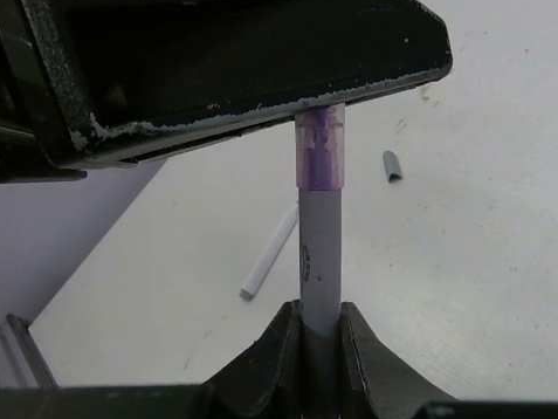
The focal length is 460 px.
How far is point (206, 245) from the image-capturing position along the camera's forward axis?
499 mm

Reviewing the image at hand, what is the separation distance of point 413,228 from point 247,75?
306 millimetres

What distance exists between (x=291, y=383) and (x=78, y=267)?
1.917ft

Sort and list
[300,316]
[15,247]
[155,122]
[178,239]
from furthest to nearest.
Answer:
1. [15,247]
2. [178,239]
3. [300,316]
4. [155,122]

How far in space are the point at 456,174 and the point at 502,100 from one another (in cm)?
8.5

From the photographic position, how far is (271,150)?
528 mm

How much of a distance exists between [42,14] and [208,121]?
2.9 cm

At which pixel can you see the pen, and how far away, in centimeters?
[317, 249], 12.4 centimeters

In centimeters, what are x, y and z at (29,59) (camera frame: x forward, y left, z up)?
(7.2, 3.6, 2.2)

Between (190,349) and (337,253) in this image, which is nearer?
(337,253)

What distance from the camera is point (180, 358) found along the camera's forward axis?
429 millimetres

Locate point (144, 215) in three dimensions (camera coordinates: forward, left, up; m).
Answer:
(0.591, 0.166, -0.009)

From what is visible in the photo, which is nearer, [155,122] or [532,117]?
[155,122]

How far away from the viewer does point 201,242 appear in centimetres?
50.5

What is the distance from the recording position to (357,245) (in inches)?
15.50

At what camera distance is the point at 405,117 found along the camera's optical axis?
1.466ft

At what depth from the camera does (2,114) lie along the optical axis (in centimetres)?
7.2

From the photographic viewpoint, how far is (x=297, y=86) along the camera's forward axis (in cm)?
9.4
